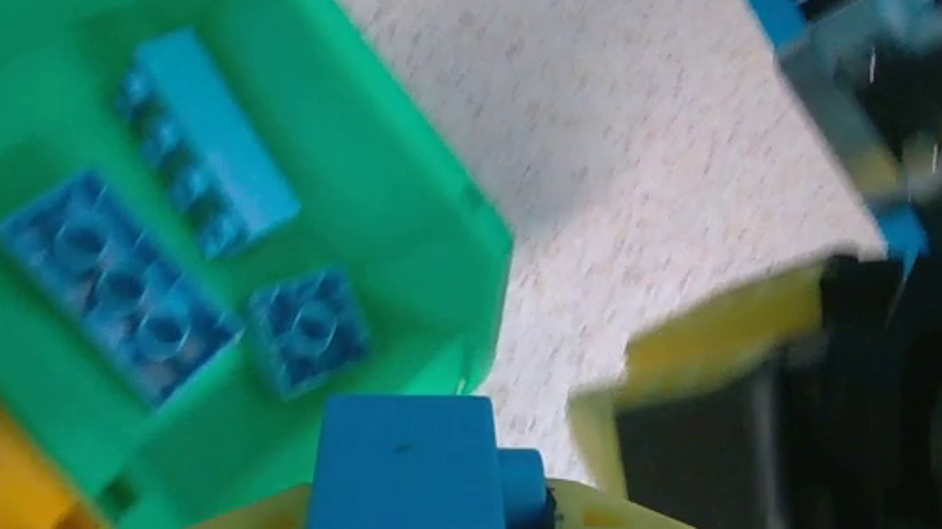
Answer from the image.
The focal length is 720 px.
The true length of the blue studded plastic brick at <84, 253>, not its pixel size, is 6.3 cm.
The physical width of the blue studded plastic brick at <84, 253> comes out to 3.0 cm.
